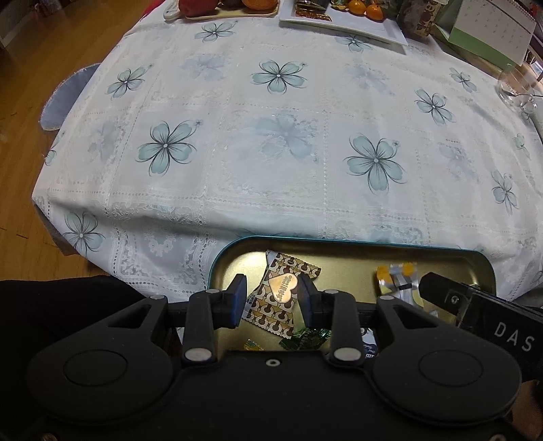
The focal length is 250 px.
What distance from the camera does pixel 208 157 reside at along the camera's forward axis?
0.888 feet

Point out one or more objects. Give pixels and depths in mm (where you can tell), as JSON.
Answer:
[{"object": "brown patterned snack packet", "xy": [283, 288], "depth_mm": 206}, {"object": "calendar", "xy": [491, 30]}]

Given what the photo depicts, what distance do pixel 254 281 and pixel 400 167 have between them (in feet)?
0.70

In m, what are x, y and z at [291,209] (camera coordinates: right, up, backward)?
(0.017, 0.012, -0.254)

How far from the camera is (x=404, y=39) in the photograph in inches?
13.56

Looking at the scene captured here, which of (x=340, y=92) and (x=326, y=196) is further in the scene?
(x=340, y=92)

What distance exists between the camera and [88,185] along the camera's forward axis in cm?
25.9

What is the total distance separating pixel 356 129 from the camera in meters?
0.29

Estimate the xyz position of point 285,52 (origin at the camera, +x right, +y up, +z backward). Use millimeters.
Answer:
(17, 264, -333)

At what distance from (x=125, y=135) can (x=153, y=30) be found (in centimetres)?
29.8

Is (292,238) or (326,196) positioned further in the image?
(326,196)

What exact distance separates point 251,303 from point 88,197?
0.24 metres

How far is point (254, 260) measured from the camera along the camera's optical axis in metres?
0.23

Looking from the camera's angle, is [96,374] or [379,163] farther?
[379,163]

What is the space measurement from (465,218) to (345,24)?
41.2 centimetres

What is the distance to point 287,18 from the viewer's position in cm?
34.5

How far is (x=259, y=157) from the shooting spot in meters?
0.27

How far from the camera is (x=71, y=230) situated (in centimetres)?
26.5
